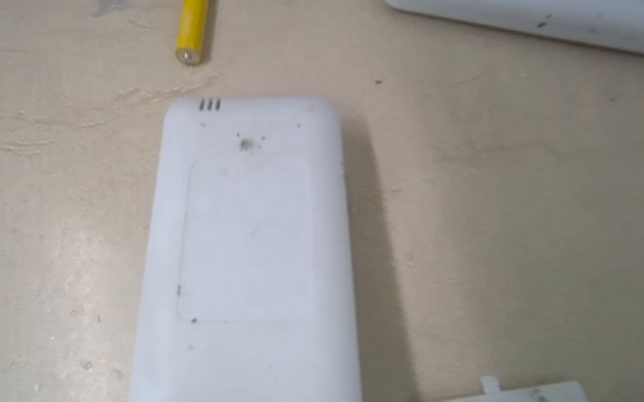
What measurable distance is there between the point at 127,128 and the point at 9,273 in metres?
0.068

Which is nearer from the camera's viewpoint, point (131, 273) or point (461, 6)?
point (131, 273)

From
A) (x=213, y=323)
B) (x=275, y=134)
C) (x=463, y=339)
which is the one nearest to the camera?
(x=213, y=323)

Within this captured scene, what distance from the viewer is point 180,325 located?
0.085 meters

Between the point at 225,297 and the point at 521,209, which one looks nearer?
the point at 225,297

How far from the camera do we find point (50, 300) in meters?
0.121

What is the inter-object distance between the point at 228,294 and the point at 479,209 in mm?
95

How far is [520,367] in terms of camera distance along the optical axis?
5.19 inches

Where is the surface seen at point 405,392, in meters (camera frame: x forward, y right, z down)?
(0.125, 0.025, 0.056)

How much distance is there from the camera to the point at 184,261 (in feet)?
0.303

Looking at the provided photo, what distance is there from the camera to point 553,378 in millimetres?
132

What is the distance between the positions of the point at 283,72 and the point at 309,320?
4.00 inches

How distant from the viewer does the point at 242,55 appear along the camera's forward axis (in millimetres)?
161

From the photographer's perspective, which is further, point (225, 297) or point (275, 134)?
point (275, 134)

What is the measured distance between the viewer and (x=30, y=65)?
15.1 cm

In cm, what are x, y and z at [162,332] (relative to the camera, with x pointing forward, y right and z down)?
(8.4, -3.7, 2.9)

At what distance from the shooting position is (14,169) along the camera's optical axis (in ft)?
0.445

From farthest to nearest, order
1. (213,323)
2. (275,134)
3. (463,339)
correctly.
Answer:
(463,339), (275,134), (213,323)

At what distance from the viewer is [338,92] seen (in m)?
0.159

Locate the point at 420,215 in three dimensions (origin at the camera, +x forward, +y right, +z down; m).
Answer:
(0.145, 0.032, 0.005)

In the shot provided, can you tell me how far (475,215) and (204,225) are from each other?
9.5cm

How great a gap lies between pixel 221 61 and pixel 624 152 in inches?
5.77

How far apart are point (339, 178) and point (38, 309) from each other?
113 millimetres
